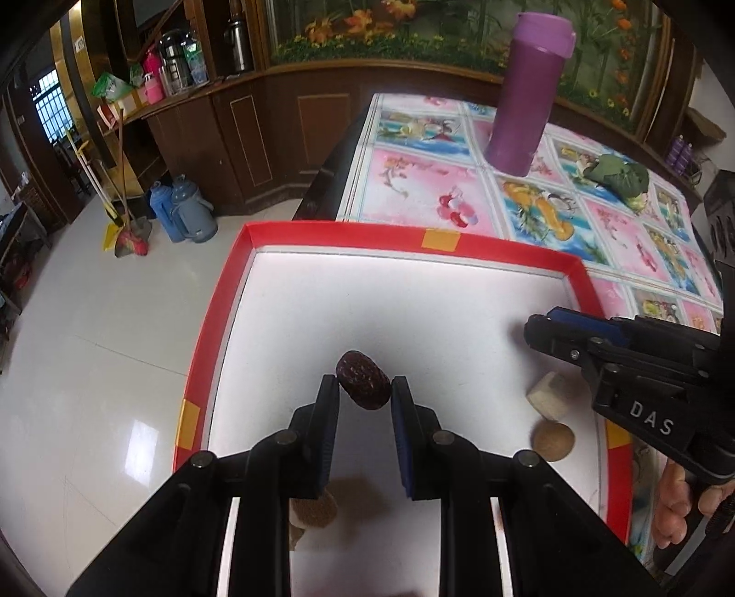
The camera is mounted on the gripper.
the point at (344, 81) camera distance - 837 mm
the point at (590, 249) z-depth - 223 mm
the point at (266, 158) depth (from camera) - 1156 mm
